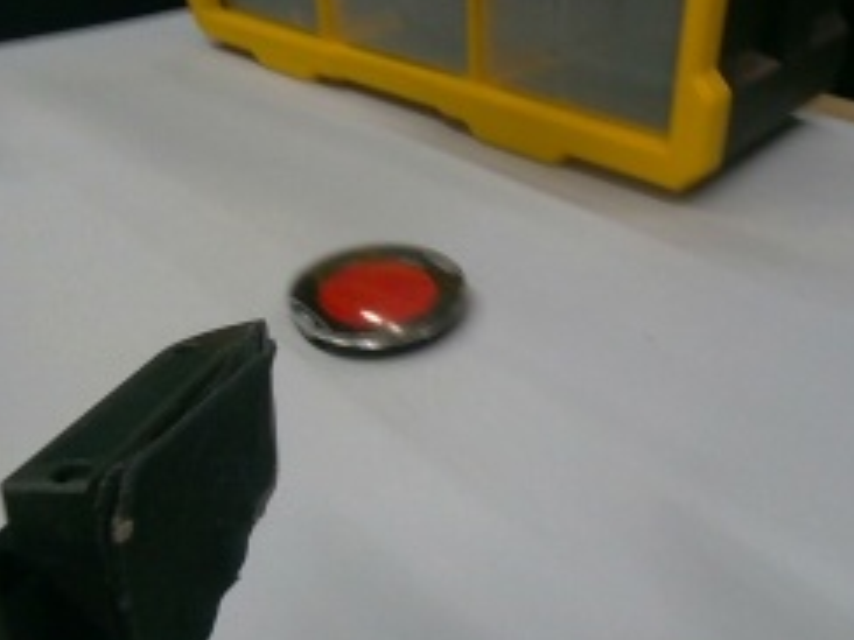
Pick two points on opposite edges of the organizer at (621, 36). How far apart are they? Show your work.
Actual size ≈ 37.0 cm
Edges: (232, 47), (841, 47)
Apparent size = 841 - 232 = 609 px
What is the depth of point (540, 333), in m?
0.255
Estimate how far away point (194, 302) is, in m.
0.268
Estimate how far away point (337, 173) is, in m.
0.359
